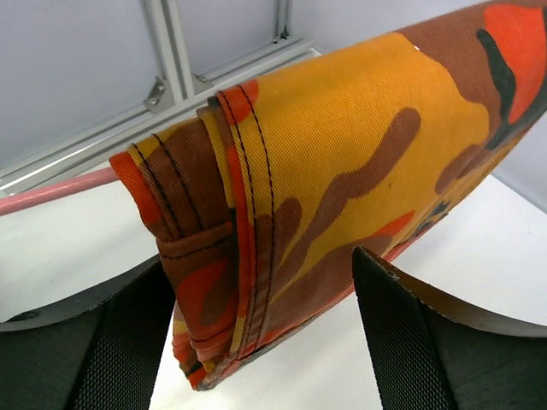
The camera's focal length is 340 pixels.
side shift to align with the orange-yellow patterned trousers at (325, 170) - Right by 0.021 m
